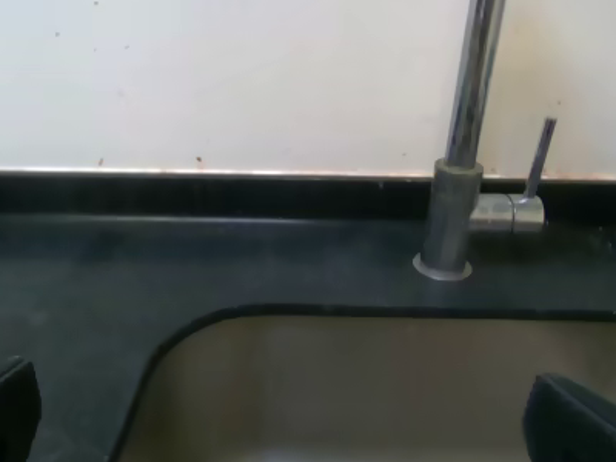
Between the spot at pixel (270, 330) and the spot at pixel (525, 63), the more distant from the lens is the spot at pixel (525, 63).
Of the spot at pixel (140, 322) and the spot at pixel (291, 194), the one with the larger depth is the spot at pixel (291, 194).
The z-distance from the camera to the spot at pixel (31, 276) is 0.416 m.
The camera is separated from the spot at pixel (204, 63) by 0.472 m.
The camera sees the spot at pixel (16, 270) at a depth of 0.422 m.
A straight line from the spot at pixel (291, 194) to the spot at pixel (270, 330) would be 0.167 m long.
